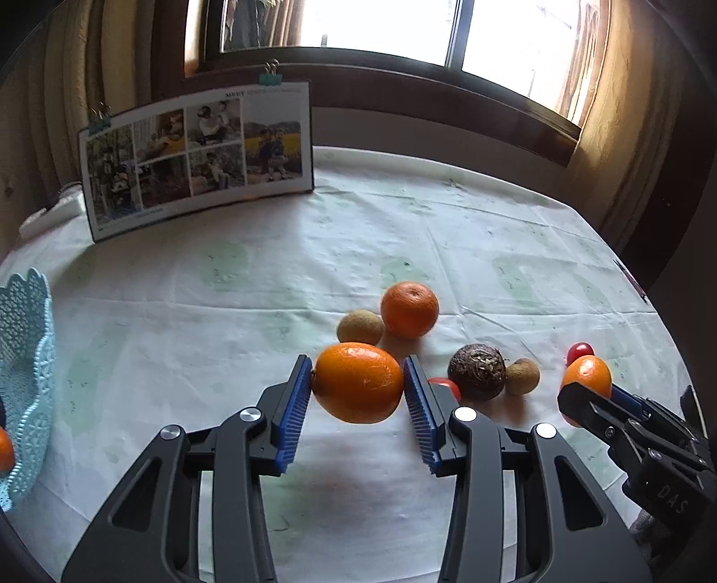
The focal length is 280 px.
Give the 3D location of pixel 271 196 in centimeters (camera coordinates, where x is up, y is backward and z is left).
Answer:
(11.4, -29.9, 9.8)

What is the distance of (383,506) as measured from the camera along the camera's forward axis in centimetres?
10.8

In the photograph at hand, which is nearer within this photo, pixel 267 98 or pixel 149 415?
pixel 149 415

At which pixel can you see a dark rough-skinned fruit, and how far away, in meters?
(477, 372), 0.148 meters

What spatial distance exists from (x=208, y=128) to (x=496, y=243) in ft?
1.16

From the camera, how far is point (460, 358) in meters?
0.16

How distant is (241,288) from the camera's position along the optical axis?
197 millimetres

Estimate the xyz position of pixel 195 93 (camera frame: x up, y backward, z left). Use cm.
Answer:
(21.6, -20.0, 17.3)

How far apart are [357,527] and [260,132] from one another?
35.1 cm

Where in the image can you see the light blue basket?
[25, 359]

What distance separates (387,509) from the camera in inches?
4.19

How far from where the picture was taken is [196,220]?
10.06 inches

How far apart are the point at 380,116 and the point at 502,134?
1.176ft

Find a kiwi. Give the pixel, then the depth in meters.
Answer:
[360,328], 0.163 meters

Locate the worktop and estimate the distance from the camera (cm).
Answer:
(224, 292), 19.2 cm

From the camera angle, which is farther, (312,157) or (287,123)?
(312,157)

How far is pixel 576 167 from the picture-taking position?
23.82 inches

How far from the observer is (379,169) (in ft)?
1.25

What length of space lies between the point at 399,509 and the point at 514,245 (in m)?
0.31

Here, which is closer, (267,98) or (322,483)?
(322,483)

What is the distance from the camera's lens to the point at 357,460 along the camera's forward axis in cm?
12.5
